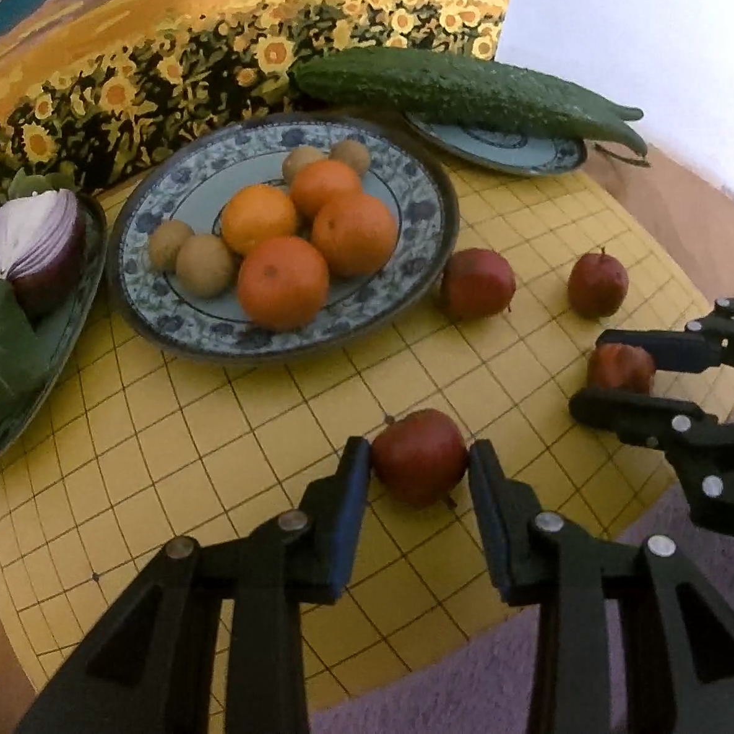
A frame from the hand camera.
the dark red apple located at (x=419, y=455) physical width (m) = 0.027
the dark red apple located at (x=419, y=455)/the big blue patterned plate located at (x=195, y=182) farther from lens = big blue patterned plate
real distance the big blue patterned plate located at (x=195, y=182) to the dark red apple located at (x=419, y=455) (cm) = 19.2
